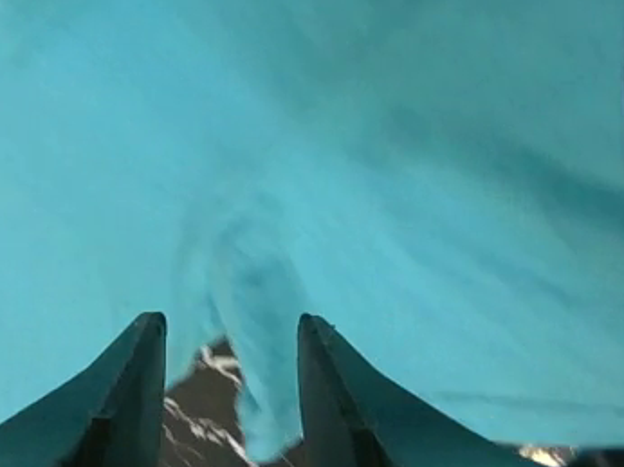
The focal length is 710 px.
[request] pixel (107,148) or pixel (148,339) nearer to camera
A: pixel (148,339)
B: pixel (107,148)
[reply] A: pixel (148,339)
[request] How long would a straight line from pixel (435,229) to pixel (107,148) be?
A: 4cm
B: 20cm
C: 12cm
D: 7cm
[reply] C: 12cm
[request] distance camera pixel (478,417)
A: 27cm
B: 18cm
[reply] A: 27cm
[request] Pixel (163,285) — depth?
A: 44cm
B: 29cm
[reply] B: 29cm
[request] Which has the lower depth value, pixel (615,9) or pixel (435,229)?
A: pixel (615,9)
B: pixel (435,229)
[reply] A: pixel (615,9)
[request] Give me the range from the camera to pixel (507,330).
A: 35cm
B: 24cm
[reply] B: 24cm
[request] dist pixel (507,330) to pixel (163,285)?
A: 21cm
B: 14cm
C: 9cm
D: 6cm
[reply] B: 14cm
